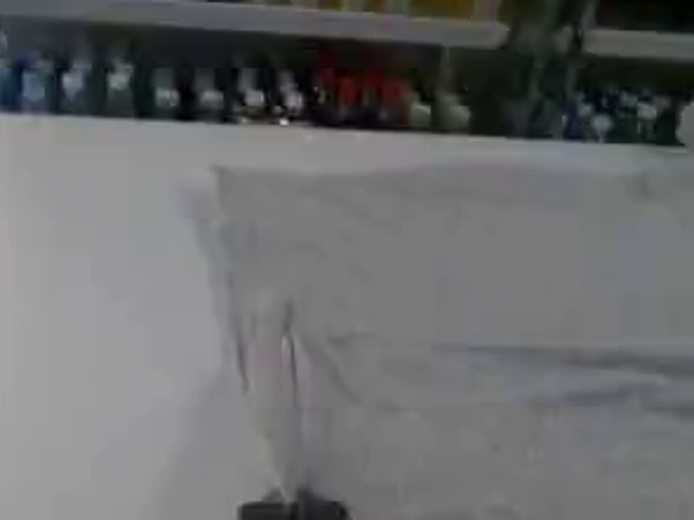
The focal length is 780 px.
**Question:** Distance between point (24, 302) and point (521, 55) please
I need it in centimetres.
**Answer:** about 113.7 centimetres

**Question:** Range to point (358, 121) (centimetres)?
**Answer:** about 135.3 centimetres

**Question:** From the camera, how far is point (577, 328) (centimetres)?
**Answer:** about 35.0 centimetres

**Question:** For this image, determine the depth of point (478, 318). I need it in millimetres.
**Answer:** about 346 millimetres

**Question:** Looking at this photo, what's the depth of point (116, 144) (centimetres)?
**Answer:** about 48.8 centimetres

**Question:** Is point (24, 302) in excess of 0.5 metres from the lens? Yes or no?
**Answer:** no

